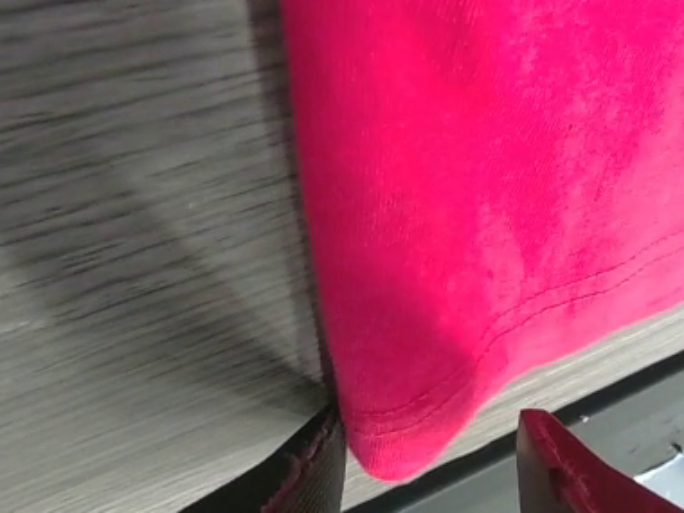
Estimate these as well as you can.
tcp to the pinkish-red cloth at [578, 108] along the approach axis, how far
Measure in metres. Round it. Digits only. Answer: 0.01
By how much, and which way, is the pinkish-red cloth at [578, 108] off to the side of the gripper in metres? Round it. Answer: right by 0.02
